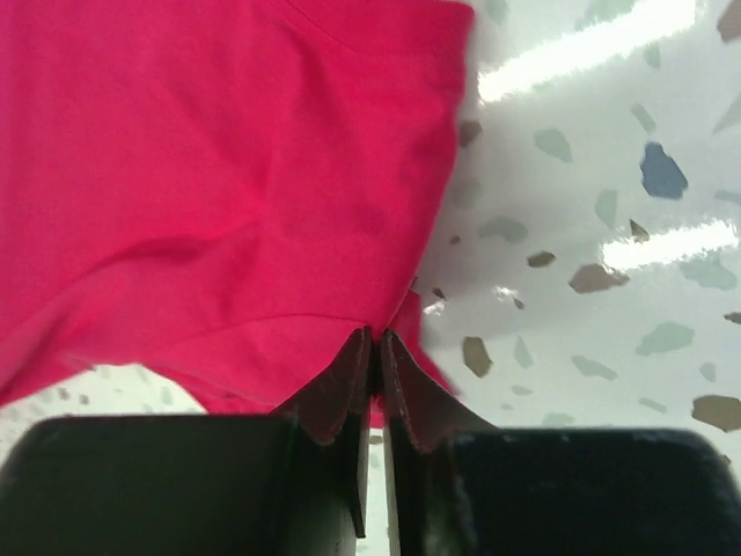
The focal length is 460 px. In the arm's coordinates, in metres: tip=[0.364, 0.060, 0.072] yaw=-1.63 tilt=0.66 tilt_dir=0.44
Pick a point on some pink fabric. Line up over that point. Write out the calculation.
Pink fabric: at (225, 170)
Spot straight below the gripper: (425, 285)
Offset right in the image ≈ -0.092 m
Offset up in the image ≈ 0.050 m
Image right, in the arm's axes = (cos(yaw), sin(yaw)) = (cos(-1.63), sin(-1.63)) = (-0.059, -0.998)
Image up, in the arm's axes = (-sin(yaw), cos(yaw)) = (0.998, -0.059)
Move = offset right × image right + offset up × image up = -0.092 × (-0.059, -0.998) + 0.050 × (0.998, -0.059) = (0.055, 0.089) m
Goal = tip + move = (0.364, 0.060) + (0.055, 0.089) = (0.419, 0.149) m
Distance to move = √(0.055² + 0.089²) = 0.105 m
Lined up before moving (within 0.02 m)? 0.105 ≥ 0.02, so no
